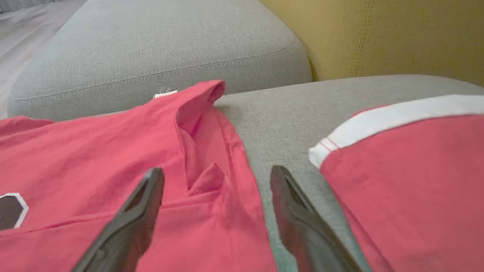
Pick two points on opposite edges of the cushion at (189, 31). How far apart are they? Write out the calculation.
Physical size ≈ 48.1 cm
Edge pixels: (35, 56), (277, 18)
Size in the image = √((277 − 35)² + (56 − 18)²) = 245 px
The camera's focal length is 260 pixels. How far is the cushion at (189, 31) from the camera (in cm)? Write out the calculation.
Distance from the camera = focal length × physical size ÷ size in the image = 260 × 48.1 ÷ 245 = 51.0 cm
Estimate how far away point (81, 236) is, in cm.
14.2
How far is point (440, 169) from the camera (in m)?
0.12
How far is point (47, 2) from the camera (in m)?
2.99
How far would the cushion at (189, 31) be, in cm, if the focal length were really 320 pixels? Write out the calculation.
Distance from the camera = focal length × physical size ÷ size in the image = 320 × 48.1 ÷ 245 = 62.8 cm
